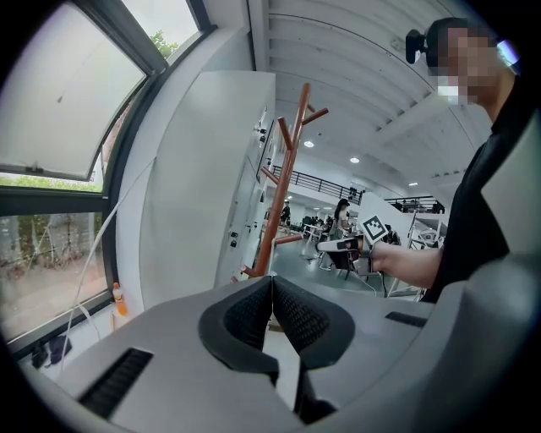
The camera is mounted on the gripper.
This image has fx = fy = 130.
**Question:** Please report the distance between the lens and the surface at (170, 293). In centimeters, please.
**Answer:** Looks like 46.0 cm.

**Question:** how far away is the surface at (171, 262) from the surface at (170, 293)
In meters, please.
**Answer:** It's about 0.178 m.

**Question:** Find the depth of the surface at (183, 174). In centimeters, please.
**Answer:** It's about 44.0 cm away.

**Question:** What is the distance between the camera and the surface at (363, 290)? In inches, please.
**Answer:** It's roughly 78.5 in from the lens.

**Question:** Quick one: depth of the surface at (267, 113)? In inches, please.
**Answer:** The surface at (267, 113) sits about 21.8 in away.

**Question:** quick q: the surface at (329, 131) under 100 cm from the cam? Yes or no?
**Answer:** no

